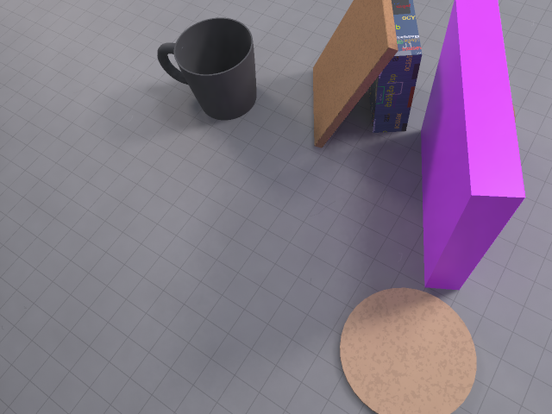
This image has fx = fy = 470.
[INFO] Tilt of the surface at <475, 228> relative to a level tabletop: 90 deg
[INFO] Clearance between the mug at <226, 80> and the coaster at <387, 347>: 8 inches
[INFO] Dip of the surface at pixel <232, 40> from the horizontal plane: 85 deg
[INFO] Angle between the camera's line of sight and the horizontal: 61 deg
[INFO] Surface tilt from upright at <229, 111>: 7 deg
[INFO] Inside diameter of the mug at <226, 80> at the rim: 3 inches
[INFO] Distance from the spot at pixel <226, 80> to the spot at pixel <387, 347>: 10 inches
